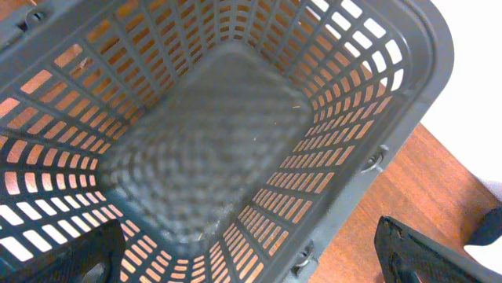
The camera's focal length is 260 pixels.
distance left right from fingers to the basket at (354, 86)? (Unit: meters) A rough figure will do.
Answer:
0.14 meters to the right.
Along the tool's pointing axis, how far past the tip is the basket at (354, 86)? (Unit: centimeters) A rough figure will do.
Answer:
29 centimeters.
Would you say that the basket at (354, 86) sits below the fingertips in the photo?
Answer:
No.
